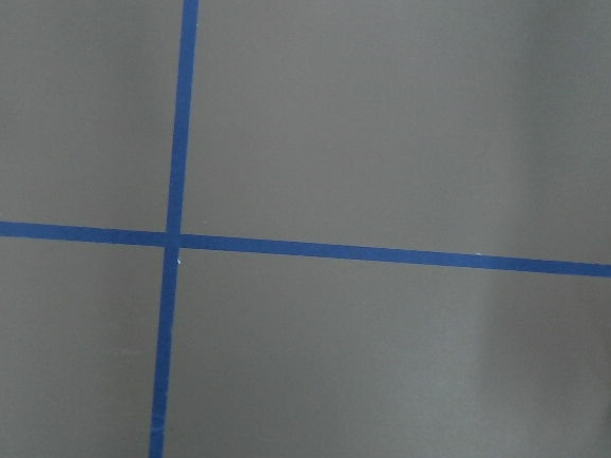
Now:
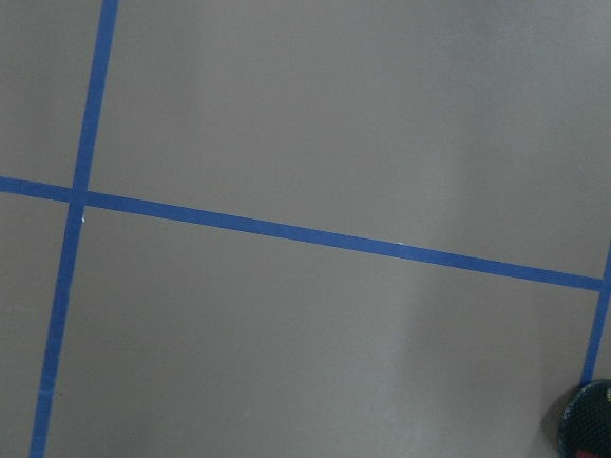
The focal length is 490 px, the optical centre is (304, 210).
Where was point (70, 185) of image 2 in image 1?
[163, 229]
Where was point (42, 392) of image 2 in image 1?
[153, 429]
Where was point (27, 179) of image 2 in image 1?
[124, 229]
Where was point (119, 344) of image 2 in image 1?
[222, 376]
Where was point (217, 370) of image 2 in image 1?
[315, 391]
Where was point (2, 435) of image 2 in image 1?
out of view
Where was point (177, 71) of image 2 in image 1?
[256, 112]
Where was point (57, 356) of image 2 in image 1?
[165, 393]
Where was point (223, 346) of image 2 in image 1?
[318, 368]
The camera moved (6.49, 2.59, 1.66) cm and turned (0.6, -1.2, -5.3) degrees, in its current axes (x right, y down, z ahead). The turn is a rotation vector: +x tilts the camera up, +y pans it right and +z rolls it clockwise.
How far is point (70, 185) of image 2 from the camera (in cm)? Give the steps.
Same point in image 1: (163, 229)
Lens distortion: small
Without the rotation = (163, 229) rotated by (-0.6, 1.2, 5.3) degrees = (173, 221)
Disparity in x = 173 - 70 = 103 px
Pixels from centre = 173 - 304 = -131 px
Depth = (focal length · move right - pixels from centre · move ahead) / disparity = (490 · 6.49 - (-131) · 1.66) / 103 = (3180.1 - (-217.46)) / 103 = 3397.56 / 103 = 33.0 cm
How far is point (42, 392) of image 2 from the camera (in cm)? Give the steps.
Same point in image 1: (153, 429)
Lens distortion: small
Without the rotation = (153, 429) rotated by (-0.6, 1.2, 5.3) degrees = (144, 419)
Disparity in x = 144 - 42 = 102 px
Pixels from centre = 144 - 304 = -160 px
Depth = (focal length · move right - pixels from centre · move ahead) / disparity = (490 · 6.49 - (-160) · 1.66) / 102 = (3180.1 - (-265.6)) / 102 = 3445.7 / 102 = 33.8 cm
